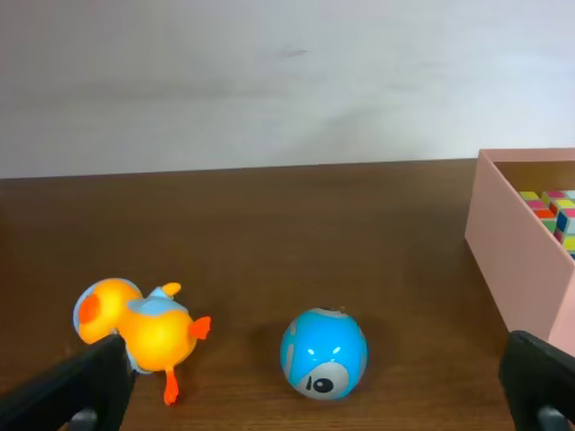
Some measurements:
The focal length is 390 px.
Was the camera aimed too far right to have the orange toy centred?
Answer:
Yes.
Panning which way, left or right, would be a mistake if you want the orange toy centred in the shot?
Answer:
Right.
